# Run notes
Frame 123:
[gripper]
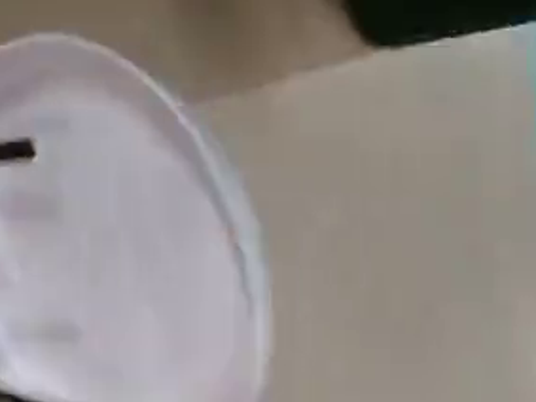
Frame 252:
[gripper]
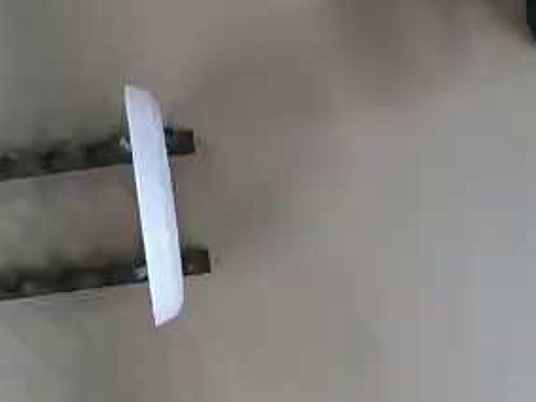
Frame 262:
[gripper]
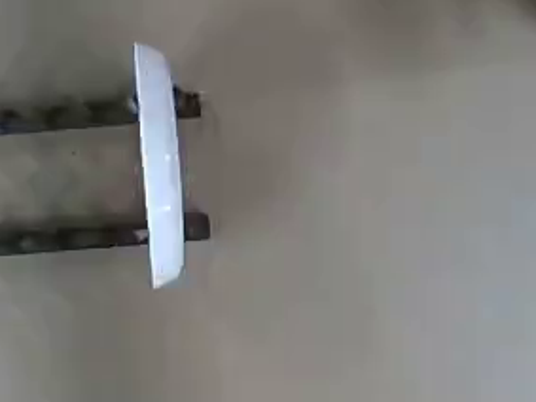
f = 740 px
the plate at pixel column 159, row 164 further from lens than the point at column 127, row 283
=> Nope
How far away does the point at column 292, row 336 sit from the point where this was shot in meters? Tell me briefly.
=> 0.656 m or so.
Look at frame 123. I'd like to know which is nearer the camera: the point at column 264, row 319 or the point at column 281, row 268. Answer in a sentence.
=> It looks like the point at column 264, row 319 is nearer.
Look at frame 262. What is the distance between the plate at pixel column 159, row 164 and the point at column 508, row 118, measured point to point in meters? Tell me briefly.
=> Looks like 0.344 m.
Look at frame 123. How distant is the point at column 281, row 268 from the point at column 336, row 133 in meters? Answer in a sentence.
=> The distance is about 0.119 m.
